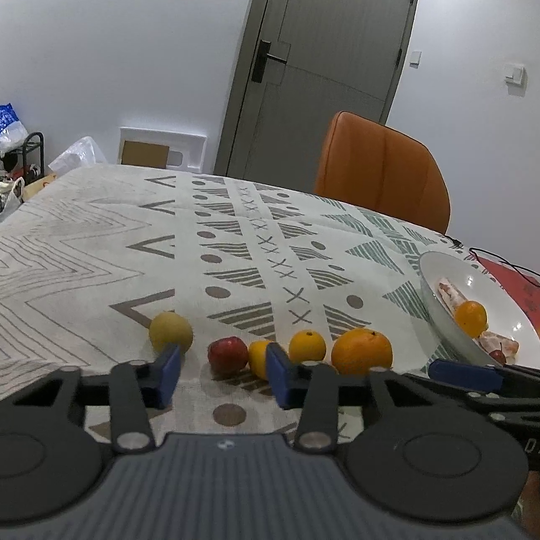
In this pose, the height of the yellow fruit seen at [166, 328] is eighteen millimetres.
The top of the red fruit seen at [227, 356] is seventeen millimetres above the table.
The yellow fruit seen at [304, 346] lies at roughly one hundred eighty-eight millimetres from the camera.
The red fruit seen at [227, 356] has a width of twenty-three millimetres.
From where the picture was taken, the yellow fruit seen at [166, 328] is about one hundred seventy-four millimetres away.
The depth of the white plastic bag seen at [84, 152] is one thousand two hundred ninety-eight millimetres.
